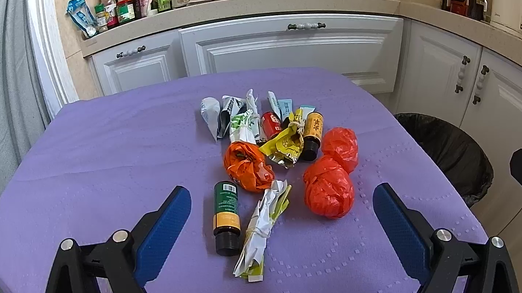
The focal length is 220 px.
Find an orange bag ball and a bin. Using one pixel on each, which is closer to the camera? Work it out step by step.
Orange bag ball: at (247, 165), depth ~ 21.5 cm
Bin: at (450, 151), depth ~ 40.6 cm
Depths: 21.5 < 40.6
Closer to the camera: orange bag ball
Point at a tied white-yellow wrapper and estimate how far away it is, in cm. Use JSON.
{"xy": [265, 227], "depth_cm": 17.0}
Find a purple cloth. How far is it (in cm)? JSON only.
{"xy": [95, 158], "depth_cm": 26.5}
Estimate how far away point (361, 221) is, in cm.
17.9
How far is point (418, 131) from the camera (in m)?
0.47
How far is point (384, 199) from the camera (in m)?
0.10
